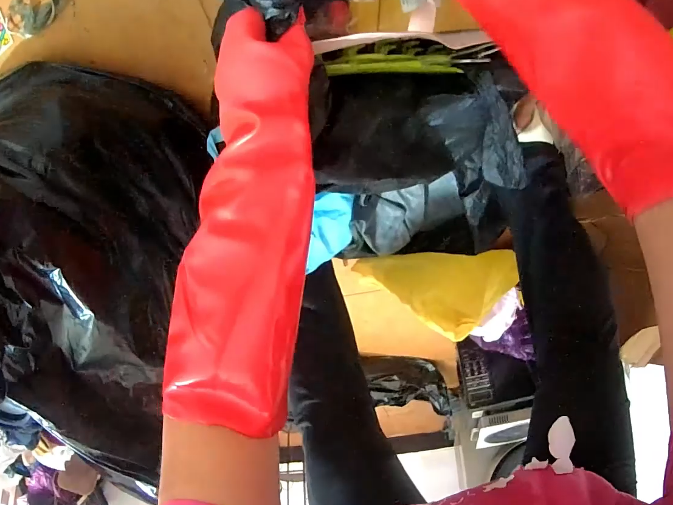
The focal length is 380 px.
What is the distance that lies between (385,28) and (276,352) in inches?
15.69

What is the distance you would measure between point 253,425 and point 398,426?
6.116 feet

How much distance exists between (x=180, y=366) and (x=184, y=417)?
0.124ft

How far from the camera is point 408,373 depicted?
1258mm

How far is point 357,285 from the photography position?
3.027ft

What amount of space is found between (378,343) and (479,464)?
61.1cm

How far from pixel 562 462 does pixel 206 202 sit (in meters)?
0.33

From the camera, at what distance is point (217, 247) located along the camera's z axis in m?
0.27

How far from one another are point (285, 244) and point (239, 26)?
194 mm

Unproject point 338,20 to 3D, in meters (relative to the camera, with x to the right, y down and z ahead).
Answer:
(0.001, -0.294, 0.408)

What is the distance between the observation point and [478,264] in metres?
0.69

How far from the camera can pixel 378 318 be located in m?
1.21

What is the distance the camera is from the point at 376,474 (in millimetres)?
493

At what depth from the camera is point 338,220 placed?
0.58 metres

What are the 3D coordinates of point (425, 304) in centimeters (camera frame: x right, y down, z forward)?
(17.9, 10.3, 73.1)

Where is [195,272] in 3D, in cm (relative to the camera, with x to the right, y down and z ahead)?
(-10.5, 1.4, 26.6)

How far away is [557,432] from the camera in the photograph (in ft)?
0.65

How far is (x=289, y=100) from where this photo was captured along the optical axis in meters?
0.28
